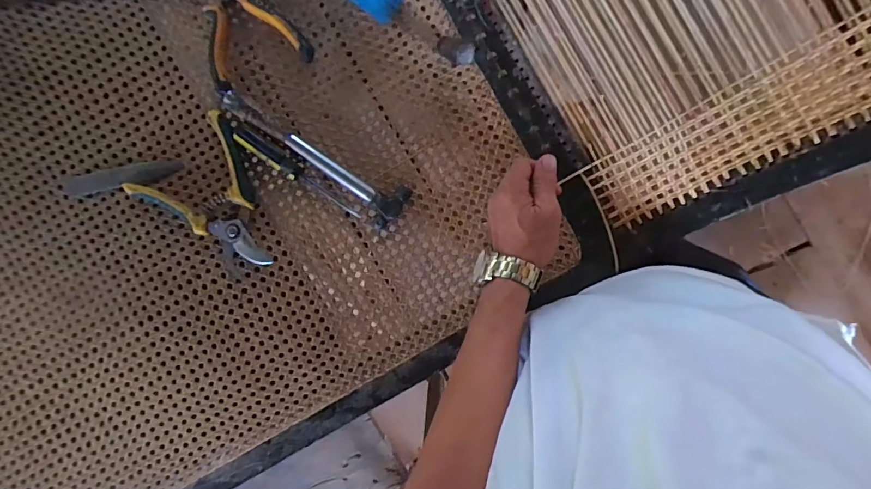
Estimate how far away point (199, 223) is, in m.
0.485
